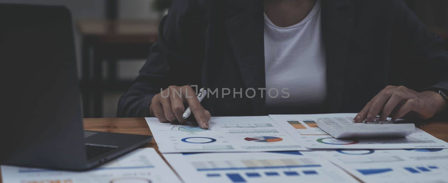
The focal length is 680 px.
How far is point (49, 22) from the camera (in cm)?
96.7
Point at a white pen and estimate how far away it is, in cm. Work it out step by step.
Position in the image: (199, 98)
Edge pixels: (183, 118), (205, 89)
Apparent span = √((205 − 183)² + (118 − 89)²) = 36 px
True span ≈ 7.6 cm
Distance from the camera = focal length × true span ÷ apparent span = 680 × 7.6 ÷ 36 = 143.6 cm
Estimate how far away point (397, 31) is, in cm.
173.2
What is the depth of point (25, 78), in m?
0.988
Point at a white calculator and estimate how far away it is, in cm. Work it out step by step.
Position in the image: (364, 128)
Edge pixels: (317, 126), (414, 130)
Apparent span = √((414 − 317)² + (130 − 126)²) = 97 px
True span ≈ 17.9 cm
Distance from the camera = focal length × true span ÷ apparent span = 680 × 17.9 ÷ 97 = 125.5 cm
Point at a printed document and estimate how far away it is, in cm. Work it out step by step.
Position in the image: (223, 136)
Edge pixels: (153, 135), (306, 149)
Apparent span = √((306 − 153)² + (149 − 135)²) = 154 px
True span ≈ 28.6 cm
Distance from the camera = focal length × true span ÷ apparent span = 680 × 28.6 ÷ 154 = 126.3 cm
